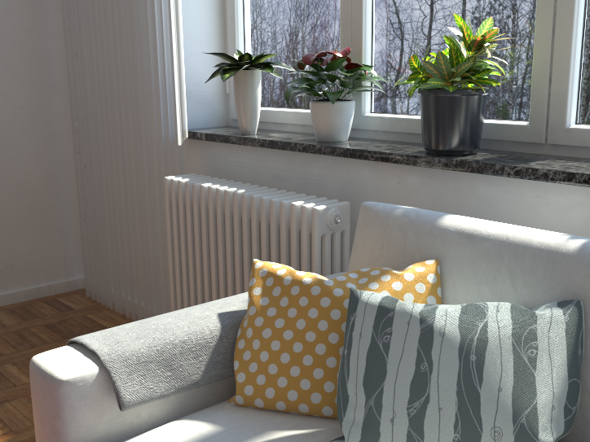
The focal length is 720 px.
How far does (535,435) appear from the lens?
4.00ft

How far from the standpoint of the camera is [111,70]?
127 inches

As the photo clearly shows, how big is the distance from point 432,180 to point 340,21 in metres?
0.79

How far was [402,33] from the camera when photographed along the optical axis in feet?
7.84

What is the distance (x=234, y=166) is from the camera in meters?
2.77

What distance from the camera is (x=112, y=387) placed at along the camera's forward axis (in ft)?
4.86

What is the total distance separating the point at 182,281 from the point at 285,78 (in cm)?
89

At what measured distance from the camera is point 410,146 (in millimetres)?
2261

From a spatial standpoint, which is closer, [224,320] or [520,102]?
[224,320]

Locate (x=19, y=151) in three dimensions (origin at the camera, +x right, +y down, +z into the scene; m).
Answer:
(-1.40, -0.35, 3.66)

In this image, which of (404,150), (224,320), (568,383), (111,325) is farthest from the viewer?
(111,325)

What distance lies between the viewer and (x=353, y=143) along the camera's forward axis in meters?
2.37

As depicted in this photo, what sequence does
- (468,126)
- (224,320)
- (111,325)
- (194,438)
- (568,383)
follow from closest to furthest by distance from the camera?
(568,383) < (194,438) < (224,320) < (468,126) < (111,325)

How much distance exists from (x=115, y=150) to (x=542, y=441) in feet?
8.32

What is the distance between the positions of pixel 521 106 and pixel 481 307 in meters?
0.93

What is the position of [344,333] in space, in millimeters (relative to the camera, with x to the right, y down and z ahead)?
(105, 239, 1529)

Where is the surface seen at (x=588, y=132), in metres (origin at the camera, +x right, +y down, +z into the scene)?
(0.77, -0.23, 1.92)

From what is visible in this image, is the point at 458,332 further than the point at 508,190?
No

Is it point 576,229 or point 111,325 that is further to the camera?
point 111,325

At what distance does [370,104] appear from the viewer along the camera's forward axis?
2.54m

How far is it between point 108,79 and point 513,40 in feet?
6.14

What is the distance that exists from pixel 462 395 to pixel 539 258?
0.36 meters

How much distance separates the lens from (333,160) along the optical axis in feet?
7.73
